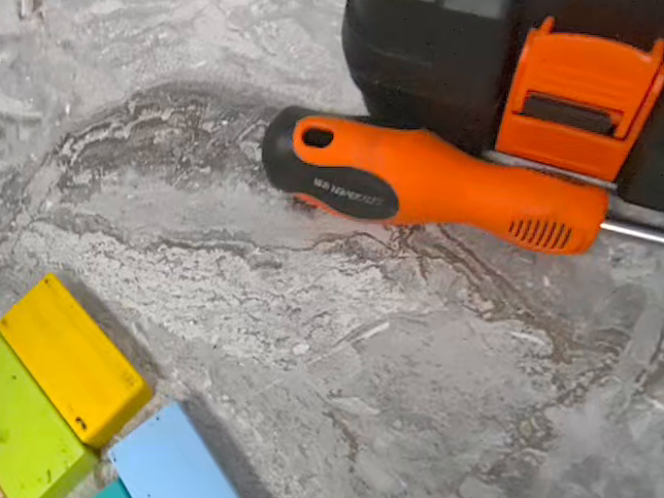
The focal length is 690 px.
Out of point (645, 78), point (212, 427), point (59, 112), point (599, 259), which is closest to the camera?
point (645, 78)

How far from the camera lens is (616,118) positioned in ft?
0.728

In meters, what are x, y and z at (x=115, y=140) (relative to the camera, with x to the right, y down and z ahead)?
(-0.094, -0.044, 0.290)

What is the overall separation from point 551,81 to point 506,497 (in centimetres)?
11.3

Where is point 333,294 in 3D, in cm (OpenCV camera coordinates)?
(-0.2, 1.5, 25.3)

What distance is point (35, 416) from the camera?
0.222 meters

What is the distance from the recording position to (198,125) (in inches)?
11.46

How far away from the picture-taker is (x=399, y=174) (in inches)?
9.42

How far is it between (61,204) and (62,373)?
7.8 centimetres

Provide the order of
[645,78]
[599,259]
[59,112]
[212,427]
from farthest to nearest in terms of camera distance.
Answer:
1. [59,112]
2. [599,259]
3. [212,427]
4. [645,78]

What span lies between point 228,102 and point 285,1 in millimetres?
54

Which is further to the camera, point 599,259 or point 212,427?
point 599,259

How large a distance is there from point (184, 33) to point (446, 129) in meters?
0.135

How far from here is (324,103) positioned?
0.291 m

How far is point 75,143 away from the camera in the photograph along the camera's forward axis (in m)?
0.290

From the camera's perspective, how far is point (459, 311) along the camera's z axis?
0.814ft

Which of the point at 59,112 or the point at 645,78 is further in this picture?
the point at 59,112

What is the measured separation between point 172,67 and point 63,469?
17.1 centimetres

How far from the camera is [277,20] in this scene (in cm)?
31.4

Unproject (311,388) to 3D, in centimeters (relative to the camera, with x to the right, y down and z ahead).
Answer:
(-0.8, 4.4, 23.8)

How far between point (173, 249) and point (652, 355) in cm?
16.2

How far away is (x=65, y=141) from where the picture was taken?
11.48 inches

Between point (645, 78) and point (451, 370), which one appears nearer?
point (645, 78)
